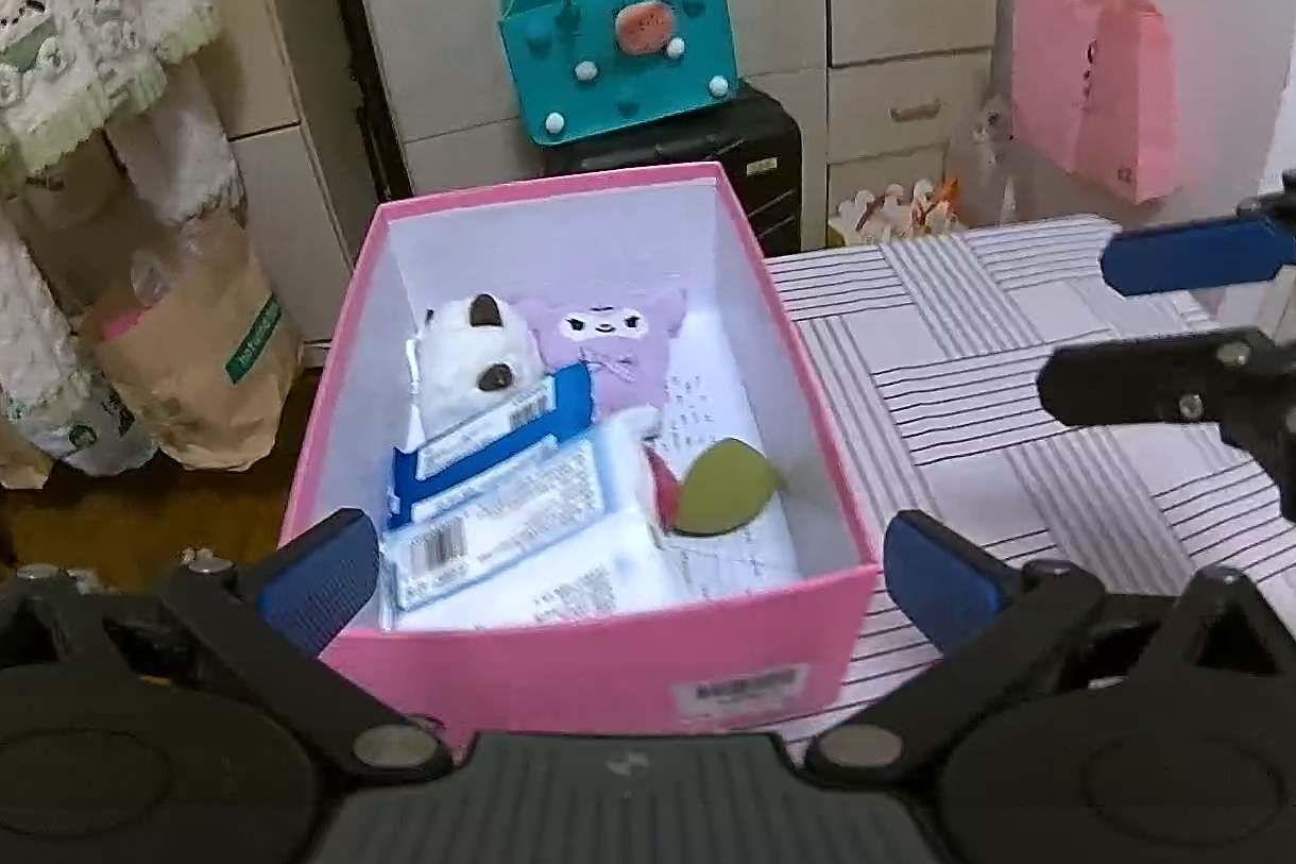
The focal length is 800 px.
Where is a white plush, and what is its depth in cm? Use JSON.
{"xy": [470, 357], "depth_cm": 41.5}
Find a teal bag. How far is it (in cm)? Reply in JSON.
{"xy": [618, 44], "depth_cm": 99.1}
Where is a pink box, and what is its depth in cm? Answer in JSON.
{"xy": [613, 665], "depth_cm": 25.2}
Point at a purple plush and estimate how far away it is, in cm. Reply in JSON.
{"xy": [602, 336], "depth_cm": 45.7}
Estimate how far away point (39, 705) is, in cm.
5.2
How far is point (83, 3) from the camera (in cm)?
78.6
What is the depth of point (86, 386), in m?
0.881
